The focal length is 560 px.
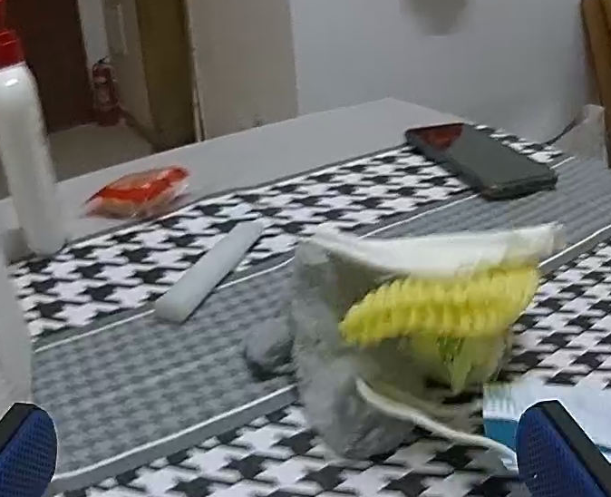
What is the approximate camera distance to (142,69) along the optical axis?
282.2cm

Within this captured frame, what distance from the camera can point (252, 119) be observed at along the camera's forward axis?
1.814 metres

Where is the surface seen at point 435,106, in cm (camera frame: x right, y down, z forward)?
(42.7, -46.1, 175.1)

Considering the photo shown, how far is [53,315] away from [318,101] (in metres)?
1.296

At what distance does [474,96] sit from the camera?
1826mm

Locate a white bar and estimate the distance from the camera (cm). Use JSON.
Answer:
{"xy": [213, 279], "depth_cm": 34.9}

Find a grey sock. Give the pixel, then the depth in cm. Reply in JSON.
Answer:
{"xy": [326, 375], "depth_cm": 24.8}

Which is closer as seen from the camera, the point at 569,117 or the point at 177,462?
the point at 177,462

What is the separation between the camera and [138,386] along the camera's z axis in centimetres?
27.2

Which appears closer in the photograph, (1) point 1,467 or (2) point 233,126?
(1) point 1,467

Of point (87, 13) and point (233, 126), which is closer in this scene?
point (233, 126)

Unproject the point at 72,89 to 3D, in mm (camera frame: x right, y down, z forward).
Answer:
(-1635, -1120, 3574)

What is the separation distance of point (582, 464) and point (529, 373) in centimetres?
18.8

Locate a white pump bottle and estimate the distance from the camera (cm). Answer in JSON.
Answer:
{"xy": [23, 157], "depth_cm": 36.5}

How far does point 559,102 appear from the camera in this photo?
82.27 inches

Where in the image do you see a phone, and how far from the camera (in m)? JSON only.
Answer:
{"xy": [485, 161], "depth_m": 0.478}

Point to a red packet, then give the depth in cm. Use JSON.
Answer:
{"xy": [140, 189], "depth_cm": 44.7}

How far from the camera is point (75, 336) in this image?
1.027 ft

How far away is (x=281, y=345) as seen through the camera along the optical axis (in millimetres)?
276

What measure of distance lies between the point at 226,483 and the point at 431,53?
1.671 metres

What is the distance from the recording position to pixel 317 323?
10.71 inches

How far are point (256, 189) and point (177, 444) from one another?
0.937ft
